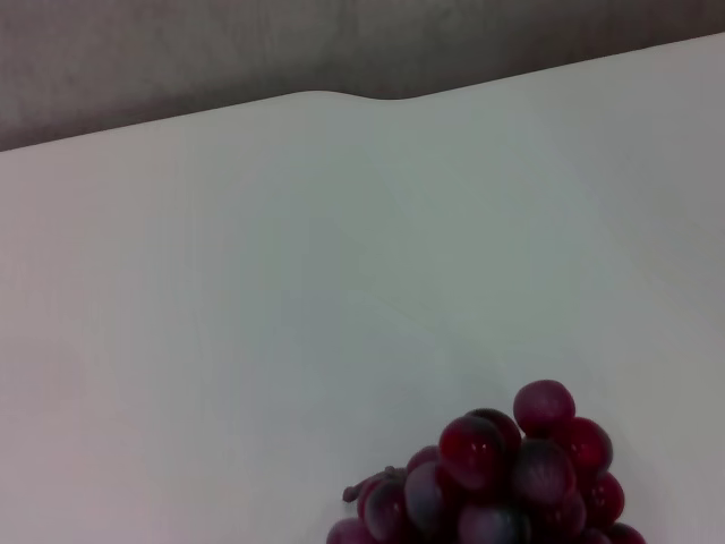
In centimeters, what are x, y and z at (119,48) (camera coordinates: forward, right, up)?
(48.7, -16.5, 15.9)

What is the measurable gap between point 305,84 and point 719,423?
37.6 cm

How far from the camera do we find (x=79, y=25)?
1.541 ft

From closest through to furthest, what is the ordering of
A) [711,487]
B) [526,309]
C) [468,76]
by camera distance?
[711,487] < [526,309] < [468,76]

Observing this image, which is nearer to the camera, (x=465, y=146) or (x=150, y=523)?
(x=150, y=523)

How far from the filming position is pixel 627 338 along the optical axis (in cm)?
38.8

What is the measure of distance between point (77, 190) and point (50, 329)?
11.0cm

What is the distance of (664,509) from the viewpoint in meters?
0.335

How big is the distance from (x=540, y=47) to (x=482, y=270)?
0.249 m

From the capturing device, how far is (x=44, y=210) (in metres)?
0.476

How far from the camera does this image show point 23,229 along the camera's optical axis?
1.534 feet

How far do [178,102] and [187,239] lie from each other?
143mm

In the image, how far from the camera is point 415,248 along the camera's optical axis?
43.3 centimetres

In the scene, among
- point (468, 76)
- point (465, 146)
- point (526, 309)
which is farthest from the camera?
point (468, 76)

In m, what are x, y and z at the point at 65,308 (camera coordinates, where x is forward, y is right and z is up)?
(0.429, -0.178, -0.021)

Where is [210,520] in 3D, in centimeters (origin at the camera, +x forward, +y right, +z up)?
(34.8, -7.2, -12.3)

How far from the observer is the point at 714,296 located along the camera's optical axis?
399mm

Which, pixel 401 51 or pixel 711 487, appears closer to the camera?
pixel 711 487

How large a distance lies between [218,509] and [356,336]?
119 mm

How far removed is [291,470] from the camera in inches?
14.15

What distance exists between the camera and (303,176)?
474mm

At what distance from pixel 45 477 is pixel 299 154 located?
10.12 inches

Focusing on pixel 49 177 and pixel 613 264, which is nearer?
pixel 613 264
